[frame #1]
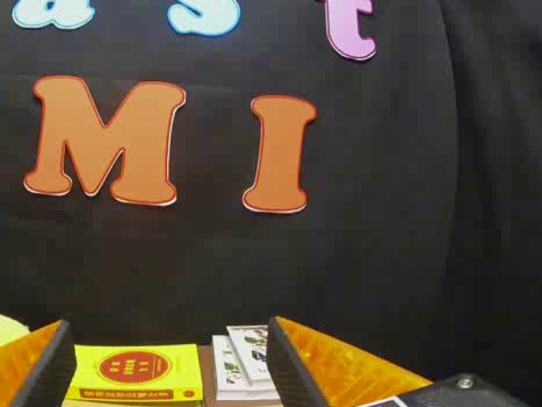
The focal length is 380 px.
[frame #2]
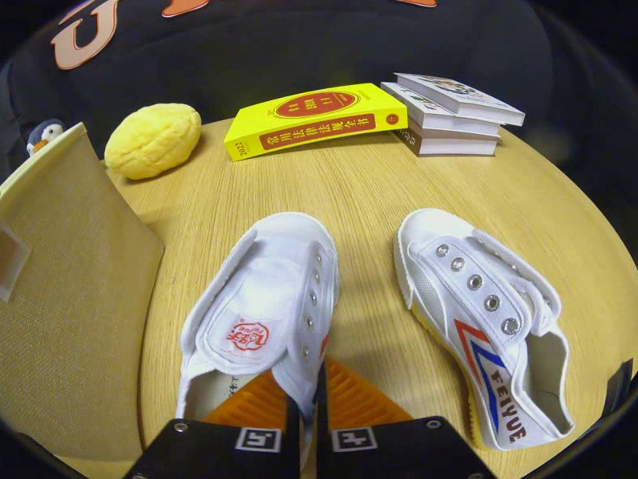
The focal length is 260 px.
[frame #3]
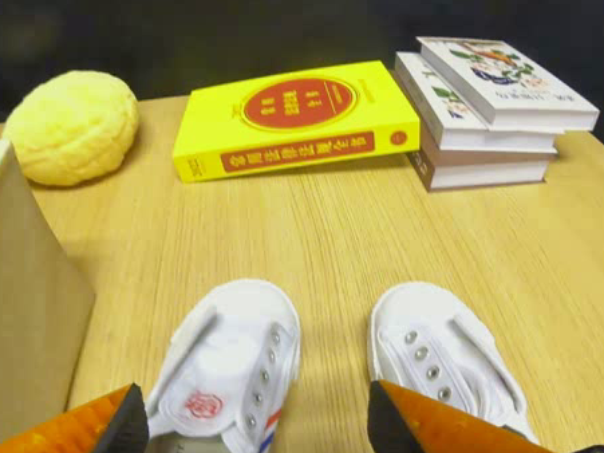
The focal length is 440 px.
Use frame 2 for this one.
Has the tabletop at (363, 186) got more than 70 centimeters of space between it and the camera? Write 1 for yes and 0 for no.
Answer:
0
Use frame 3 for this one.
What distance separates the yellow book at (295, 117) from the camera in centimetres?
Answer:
46.3 centimeters
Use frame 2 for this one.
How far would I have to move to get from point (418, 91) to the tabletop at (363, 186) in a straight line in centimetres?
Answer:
29.6 centimeters
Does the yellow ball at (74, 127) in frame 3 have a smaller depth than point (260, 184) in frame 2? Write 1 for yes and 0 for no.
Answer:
0
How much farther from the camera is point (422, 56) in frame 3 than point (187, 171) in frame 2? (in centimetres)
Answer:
23.7 centimeters
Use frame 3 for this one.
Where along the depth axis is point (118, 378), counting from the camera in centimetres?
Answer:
27.9 centimeters
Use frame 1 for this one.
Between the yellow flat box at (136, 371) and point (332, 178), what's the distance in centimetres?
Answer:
65.5 centimeters
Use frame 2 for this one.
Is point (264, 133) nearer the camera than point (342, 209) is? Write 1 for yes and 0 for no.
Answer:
0
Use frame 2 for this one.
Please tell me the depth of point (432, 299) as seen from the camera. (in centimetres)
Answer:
15.1 centimeters
